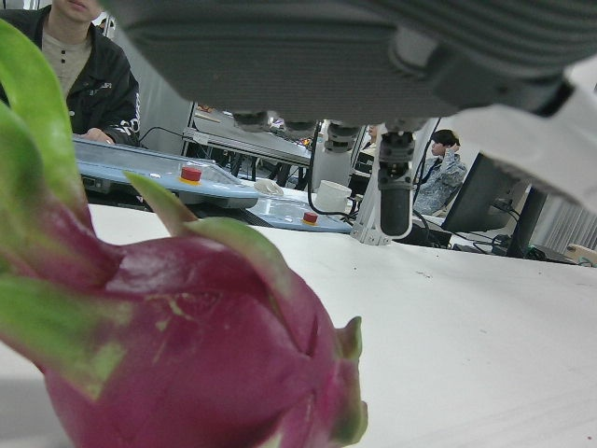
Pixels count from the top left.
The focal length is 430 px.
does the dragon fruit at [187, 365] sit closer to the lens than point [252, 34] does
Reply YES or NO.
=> NO
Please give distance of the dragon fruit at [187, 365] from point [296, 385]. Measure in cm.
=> About 3.8 cm
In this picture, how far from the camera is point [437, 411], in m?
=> About 0.292 m
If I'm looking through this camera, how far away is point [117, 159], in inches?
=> About 25.7 in
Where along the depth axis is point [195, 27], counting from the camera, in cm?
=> About 7.7 cm
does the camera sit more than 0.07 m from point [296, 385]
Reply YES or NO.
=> YES
